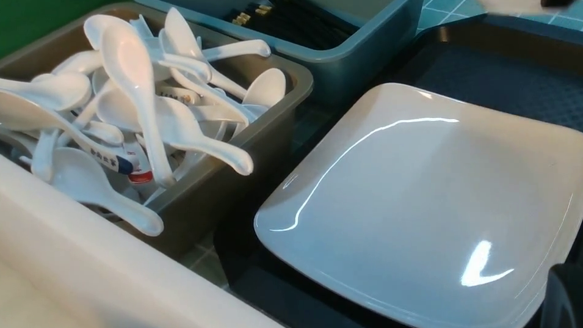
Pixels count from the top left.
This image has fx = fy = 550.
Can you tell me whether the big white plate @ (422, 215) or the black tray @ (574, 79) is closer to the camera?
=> The big white plate.
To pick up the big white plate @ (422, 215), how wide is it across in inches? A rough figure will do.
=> 10 in.
